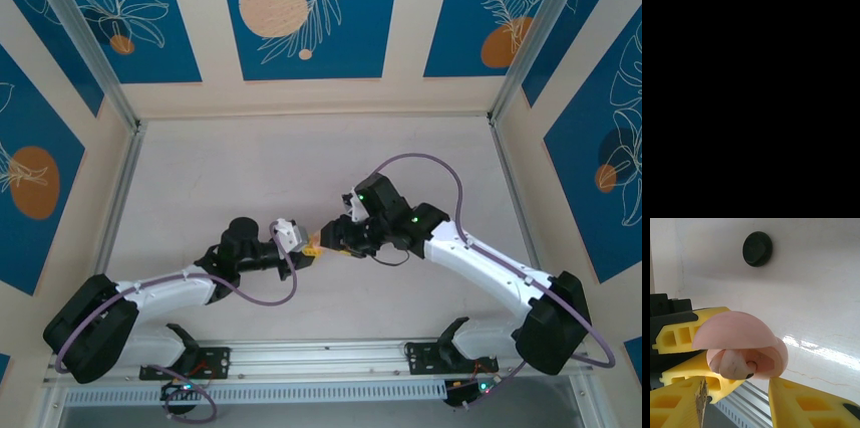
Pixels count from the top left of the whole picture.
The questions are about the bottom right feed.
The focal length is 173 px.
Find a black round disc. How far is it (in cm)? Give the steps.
Position in the image: (757, 248)
Edge pixels: (757, 231), (757, 266)
Size in the image = 266 - 231 = 35 px
Actual size ≈ 4.8 cm
Depth = focal length * actual size / size in the image = 173 * 4.8 / 35 = 23.7 cm
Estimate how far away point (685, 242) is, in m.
0.402
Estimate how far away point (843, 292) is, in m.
0.195
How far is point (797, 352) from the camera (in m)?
0.252
